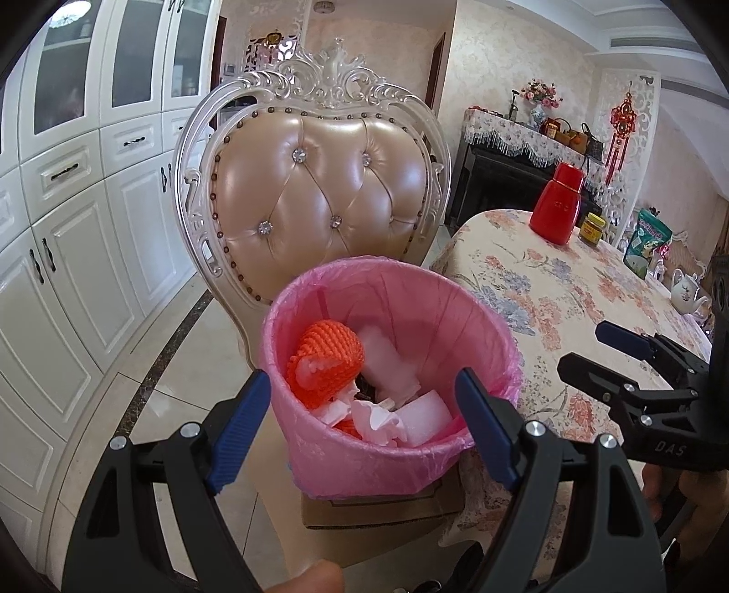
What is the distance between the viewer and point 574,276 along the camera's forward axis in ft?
1.698

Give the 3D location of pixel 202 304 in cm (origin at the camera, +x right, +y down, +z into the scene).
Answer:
(-86.0, 2.5, 133.4)

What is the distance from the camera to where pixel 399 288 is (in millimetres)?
353

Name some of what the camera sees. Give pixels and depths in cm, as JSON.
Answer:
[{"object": "pink-lined trash bin", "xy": [392, 365], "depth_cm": 38.0}]

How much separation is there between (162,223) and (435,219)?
1.281 metres

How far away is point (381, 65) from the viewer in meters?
2.800

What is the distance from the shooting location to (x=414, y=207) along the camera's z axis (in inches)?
21.92

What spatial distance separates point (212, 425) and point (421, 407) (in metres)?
0.271

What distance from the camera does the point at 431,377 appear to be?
0.371 meters

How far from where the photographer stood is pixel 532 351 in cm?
30.8

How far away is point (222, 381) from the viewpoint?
102.1 centimetres

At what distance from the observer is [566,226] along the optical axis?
624 millimetres

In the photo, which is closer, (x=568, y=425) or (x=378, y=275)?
(x=568, y=425)

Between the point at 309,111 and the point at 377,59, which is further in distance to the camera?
the point at 377,59

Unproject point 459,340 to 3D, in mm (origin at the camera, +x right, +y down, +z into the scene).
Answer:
(117, 48, 323)

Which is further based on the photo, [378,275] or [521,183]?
[521,183]

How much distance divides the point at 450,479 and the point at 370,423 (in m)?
0.205

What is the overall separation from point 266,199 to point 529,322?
17.18 inches
